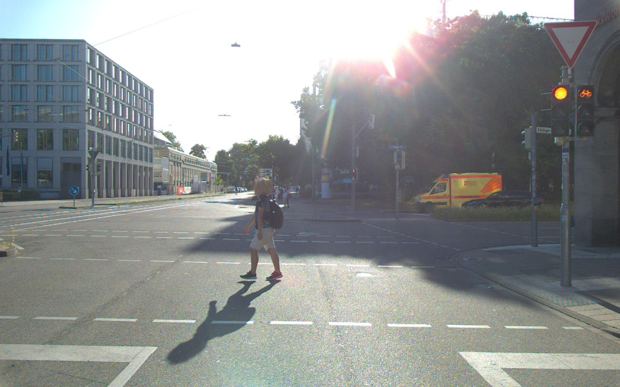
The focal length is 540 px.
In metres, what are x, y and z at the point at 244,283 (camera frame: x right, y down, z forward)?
(-1.09, 1.44, 8.97)

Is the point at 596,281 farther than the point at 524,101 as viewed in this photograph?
No

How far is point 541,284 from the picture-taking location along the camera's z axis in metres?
9.13

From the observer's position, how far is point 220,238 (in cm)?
1654

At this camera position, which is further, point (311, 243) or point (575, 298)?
point (311, 243)

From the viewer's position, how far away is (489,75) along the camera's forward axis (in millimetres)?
42071

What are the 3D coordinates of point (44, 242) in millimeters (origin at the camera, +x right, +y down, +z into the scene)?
(-7263, 1274, 14705)

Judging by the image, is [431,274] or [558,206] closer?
[431,274]

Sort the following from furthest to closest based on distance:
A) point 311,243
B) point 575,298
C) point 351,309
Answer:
point 311,243
point 575,298
point 351,309

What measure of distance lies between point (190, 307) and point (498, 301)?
4452mm

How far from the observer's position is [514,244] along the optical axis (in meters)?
15.8

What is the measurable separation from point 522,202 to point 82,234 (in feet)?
67.2

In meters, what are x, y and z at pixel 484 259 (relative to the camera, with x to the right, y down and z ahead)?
(4.00, 1.44, 12.26)

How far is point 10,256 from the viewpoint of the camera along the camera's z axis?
11.4 metres

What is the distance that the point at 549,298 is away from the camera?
8069 millimetres

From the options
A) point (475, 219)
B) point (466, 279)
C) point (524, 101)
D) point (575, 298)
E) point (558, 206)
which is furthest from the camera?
point (524, 101)

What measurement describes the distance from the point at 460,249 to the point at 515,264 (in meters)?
3.26

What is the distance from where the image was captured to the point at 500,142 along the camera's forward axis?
142ft

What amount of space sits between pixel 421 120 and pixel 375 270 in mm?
33288

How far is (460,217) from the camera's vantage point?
2473cm

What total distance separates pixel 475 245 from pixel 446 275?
238 inches

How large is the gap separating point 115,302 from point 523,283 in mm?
6722

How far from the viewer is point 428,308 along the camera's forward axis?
24.1 ft
